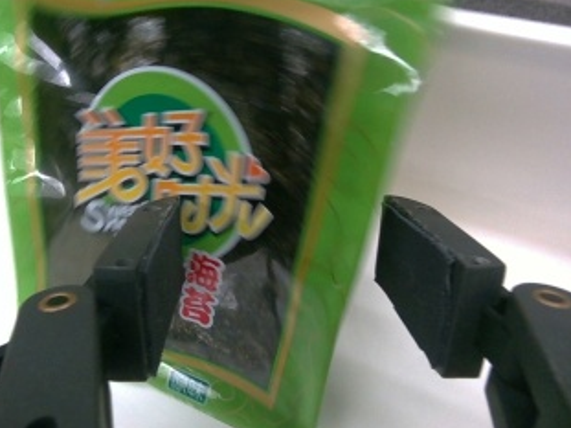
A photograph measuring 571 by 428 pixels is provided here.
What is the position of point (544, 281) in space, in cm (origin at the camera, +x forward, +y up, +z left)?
(14.4, -2.4, -9.0)

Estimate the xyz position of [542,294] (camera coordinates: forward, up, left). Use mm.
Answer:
(70, -14, -43)

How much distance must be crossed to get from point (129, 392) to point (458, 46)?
0.473 ft

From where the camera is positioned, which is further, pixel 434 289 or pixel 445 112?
pixel 445 112

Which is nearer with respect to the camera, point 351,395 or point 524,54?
point 524,54

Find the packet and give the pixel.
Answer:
(237,133)

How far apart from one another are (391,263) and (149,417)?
99mm

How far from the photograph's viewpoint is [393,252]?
9.3cm

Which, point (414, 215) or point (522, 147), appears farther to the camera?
point (522, 147)

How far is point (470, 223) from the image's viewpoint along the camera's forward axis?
0.148m

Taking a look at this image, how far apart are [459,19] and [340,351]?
10.4cm

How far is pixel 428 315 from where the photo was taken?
0.263 feet

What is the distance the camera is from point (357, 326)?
0.141 meters

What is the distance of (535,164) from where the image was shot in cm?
11.5

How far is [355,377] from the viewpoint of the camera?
0.134 metres

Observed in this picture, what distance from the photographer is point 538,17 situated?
1109 mm

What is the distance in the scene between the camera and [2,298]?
151mm
